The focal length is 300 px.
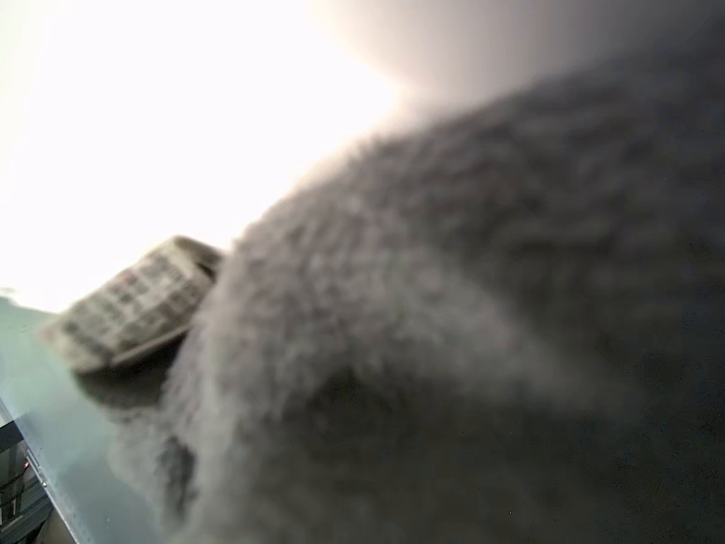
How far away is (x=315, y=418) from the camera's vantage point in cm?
6.0

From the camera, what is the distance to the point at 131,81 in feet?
0.20

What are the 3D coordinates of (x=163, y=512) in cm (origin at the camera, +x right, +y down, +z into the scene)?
(-4.9, 5.5, 7.4)

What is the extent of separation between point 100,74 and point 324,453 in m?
0.09

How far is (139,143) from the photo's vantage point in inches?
2.62

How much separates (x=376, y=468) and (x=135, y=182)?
8.1cm

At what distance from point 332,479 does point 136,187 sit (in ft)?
0.25

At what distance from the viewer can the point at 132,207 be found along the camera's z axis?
0.07m

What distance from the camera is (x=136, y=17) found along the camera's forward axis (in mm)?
57

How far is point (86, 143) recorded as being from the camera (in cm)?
7.2

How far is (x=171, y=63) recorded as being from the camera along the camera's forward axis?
0.06m

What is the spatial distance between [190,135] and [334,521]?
77 millimetres

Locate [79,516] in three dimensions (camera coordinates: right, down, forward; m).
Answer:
(-0.338, 0.271, 0.348)

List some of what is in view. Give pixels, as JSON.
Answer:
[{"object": "cloth", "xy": [464, 330]}]

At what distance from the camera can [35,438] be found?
35.3 centimetres
